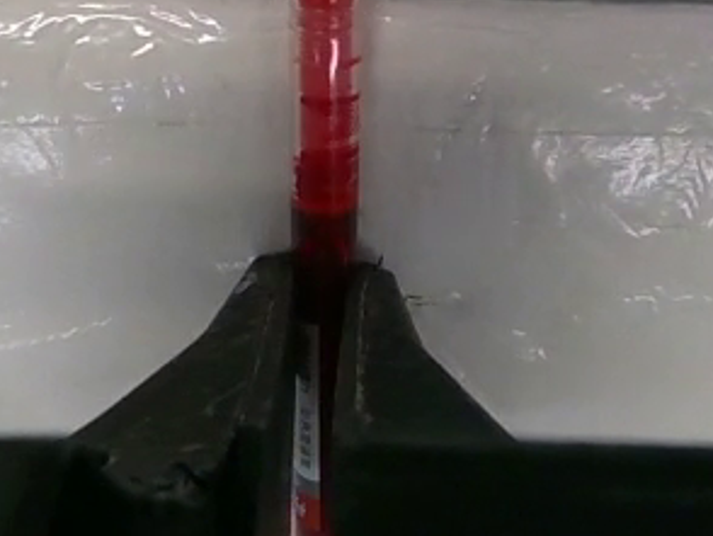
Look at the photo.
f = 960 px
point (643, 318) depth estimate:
144 mm
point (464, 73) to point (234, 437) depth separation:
45 mm
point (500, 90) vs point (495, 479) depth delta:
93 mm
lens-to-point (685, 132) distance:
131 mm
